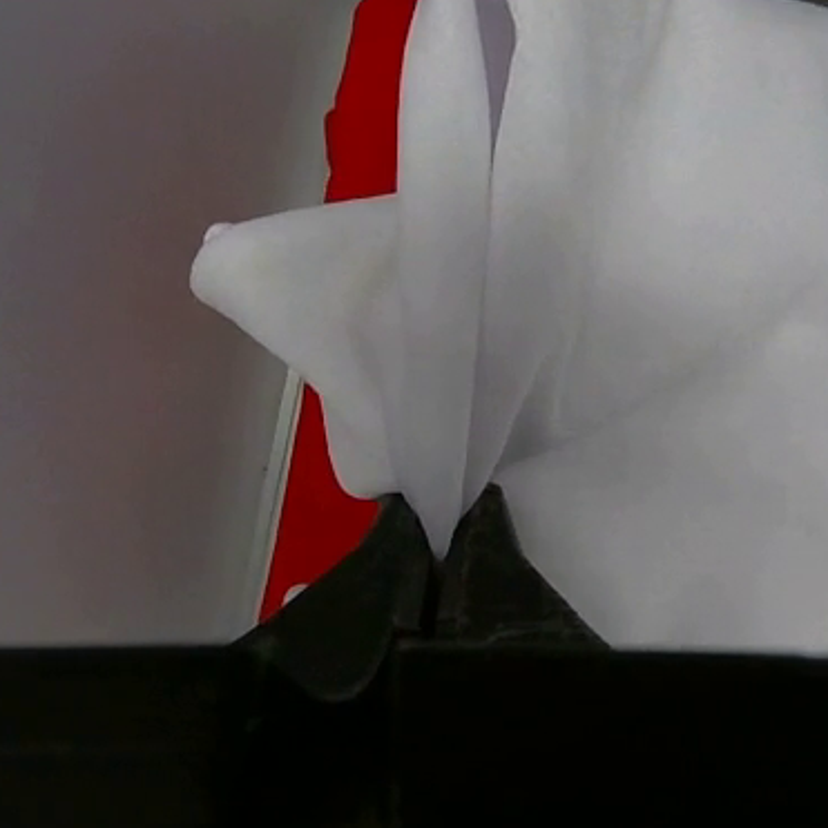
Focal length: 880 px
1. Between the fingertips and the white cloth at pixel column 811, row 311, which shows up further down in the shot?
the fingertips
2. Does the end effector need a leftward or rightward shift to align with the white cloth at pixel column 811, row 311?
right
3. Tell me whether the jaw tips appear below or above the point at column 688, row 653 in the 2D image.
above
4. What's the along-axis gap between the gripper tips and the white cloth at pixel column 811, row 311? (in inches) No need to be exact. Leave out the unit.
3
